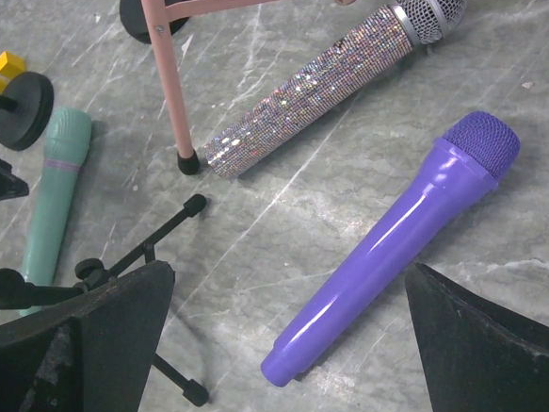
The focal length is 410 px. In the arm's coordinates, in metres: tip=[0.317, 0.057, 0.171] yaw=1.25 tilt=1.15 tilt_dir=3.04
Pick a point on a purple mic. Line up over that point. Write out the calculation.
Purple mic: pixel (395, 249)
Going straight down, the gripper lands at: (388, 290)
Error right in the picture ≈ 0.008 m
Error up in the picture ≈ 0.026 m
Picture right, in the arm's axes = (cos(yaw), sin(yaw)) = (cos(1.25), sin(1.25)) = (0.315, 0.949)
Picture up, in the arm's axes = (-sin(yaw), cos(yaw)) = (-0.949, 0.315)
Move = error right × picture right + error up × picture up = 0.008 × (0.315, 0.949) + 0.026 × (-0.949, 0.315) = (-0.022, 0.016) m
Goal = tip + move = (0.317, 0.057) + (-0.022, 0.016) = (0.295, 0.073) m
Distance to move = √((-0.022)² + 0.016²) = 0.027 m
Lined up already (within 0.02 m)? 0.027 ≥ 0.02, so no
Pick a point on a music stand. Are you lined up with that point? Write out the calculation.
Music stand: pixel (164, 79)
Going straight down, the gripper lands at: (388, 290)
Error right in the picture ≈ -0.138 m
Error up in the picture ≈ 0.151 m
Picture right, in the arm's axes = (cos(yaw), sin(yaw)) = (cos(1.25), sin(1.25)) = (0.315, 0.949)
Picture up, in the arm's axes = (-sin(yaw), cos(yaw)) = (-0.949, 0.315)
Move = error right × picture right + error up × picture up = -0.138 × (0.315, 0.949) + 0.151 × (-0.949, 0.315) = (-0.187, -0.083) m
Goal = tip + move = (0.317, 0.057) + (-0.187, -0.083) = (0.130, -0.026) m
Distance to move = √((-0.187)² + (-0.083)²) = 0.205 m
Lined up (within 0.02 m)? 0.205 ≥ 0.02, so no
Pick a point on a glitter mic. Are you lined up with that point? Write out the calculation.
Glitter mic: pixel (320, 89)
Going straight down, the gripper lands at: (388, 290)
Error right in the picture ≈ -0.041 m
Error up in the picture ≈ 0.151 m
Picture right, in the arm's axes = (cos(yaw), sin(yaw)) = (cos(1.25), sin(1.25)) = (0.315, 0.949)
Picture up, in the arm's axes = (-sin(yaw), cos(yaw)) = (-0.949, 0.315)
Move = error right × picture right + error up × picture up = -0.041 × (0.315, 0.949) + 0.151 × (-0.949, 0.315) = (-0.156, 0.009) m
Goal = tip + move = (0.317, 0.057) + (-0.156, 0.009) = (0.161, 0.066) m
Distance to move = √((-0.156)² + 0.009²) = 0.156 m
Lined up (within 0.02 m)? 0.156 ≥ 0.02, so no
